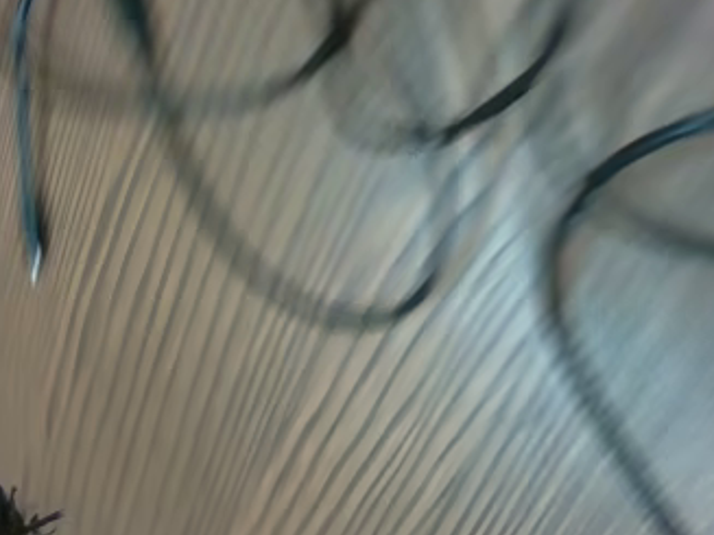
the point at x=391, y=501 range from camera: 28.7 centimeters.
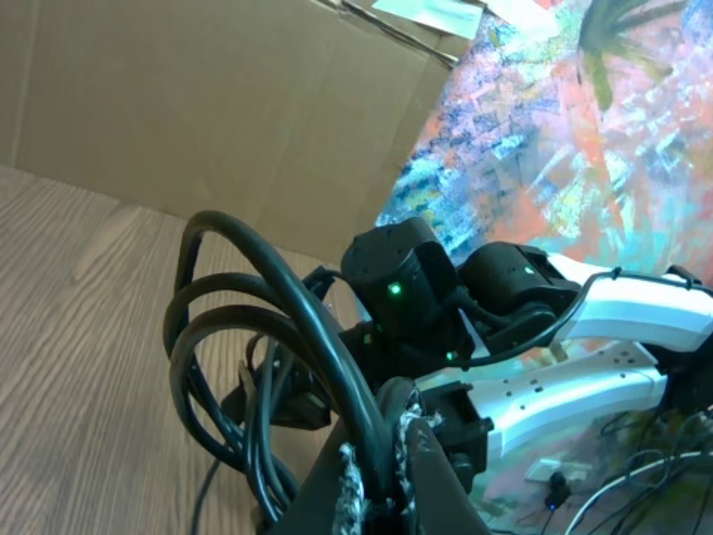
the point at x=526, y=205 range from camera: 100.9 centimeters.
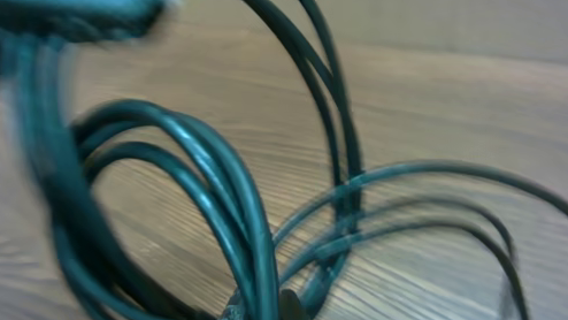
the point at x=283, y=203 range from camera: 40.0 centimeters.
